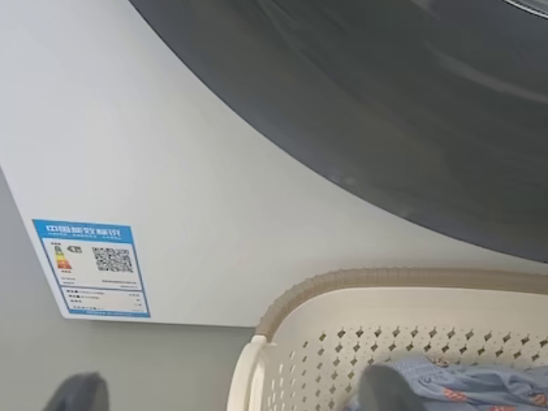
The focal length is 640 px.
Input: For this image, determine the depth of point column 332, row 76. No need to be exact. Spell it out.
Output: Twenty-nine centimetres
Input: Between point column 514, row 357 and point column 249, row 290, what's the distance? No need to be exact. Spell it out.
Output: Nineteen centimetres
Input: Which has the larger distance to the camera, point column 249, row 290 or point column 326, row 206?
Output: Point column 249, row 290
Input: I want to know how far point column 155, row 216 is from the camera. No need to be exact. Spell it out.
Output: Forty-one centimetres
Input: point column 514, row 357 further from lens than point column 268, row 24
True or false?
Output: True
